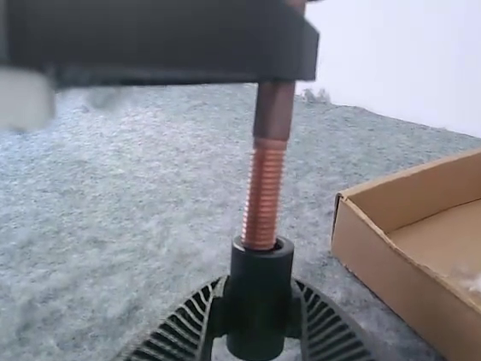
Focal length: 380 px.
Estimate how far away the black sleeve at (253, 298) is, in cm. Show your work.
Actual size: about 2.1 cm
Edges: (223, 297), (290, 301)
Size in the image = sqrt((290 - 223)^2 + (301 - 297)^2) = 67 px
Depth = focal length * actual size / size in the image = 380 * 2.1 / 67 = 11.9 cm
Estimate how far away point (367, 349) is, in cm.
9.1
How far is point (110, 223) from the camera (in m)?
0.270
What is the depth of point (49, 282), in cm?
21.6
